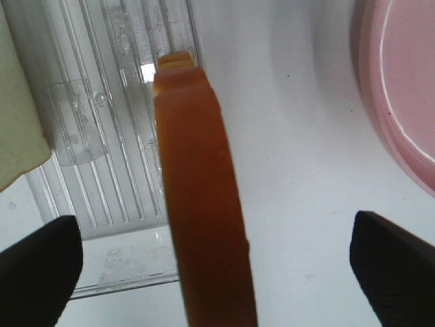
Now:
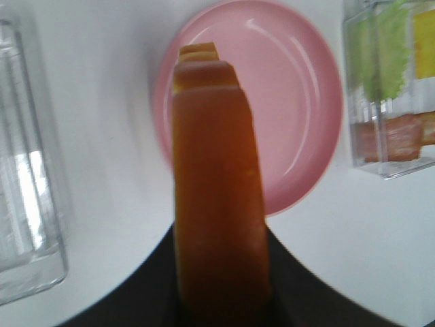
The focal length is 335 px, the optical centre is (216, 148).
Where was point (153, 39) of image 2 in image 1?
out of view
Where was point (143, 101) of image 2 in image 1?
[336, 21]
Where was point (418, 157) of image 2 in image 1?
out of view
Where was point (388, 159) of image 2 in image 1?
out of view
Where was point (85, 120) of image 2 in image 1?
[249, 52]
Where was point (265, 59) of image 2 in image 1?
out of view
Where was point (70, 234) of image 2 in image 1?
hidden
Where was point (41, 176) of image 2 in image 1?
hidden
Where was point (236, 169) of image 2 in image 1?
moved
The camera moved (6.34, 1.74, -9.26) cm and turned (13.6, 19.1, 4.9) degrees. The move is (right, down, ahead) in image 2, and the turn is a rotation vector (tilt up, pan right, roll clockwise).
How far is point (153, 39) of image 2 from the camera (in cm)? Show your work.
Same point in image 1: out of view, so can't triangulate
Estimated depth ≈ 31.7 cm
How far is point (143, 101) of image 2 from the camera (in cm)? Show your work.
Same point in image 1: (336, 21)
Lens distortion: small
Corrected for the turn = (336, 21) rotated by (-13.6, -19.1, -4.9) degrees = (209, 107)
Shift in x = 209 - 143 = 66 px
Pixels from centre = 209 - 216 = -7 px
Depth = (focal length × move right - pixels from centre × move ahead) / shift = (335 × 6.34 - (-7) × (-9.26)) / 66 = (2123.9 - 64.82) / 66 = 2059.08 / 66 = 31.2 cm
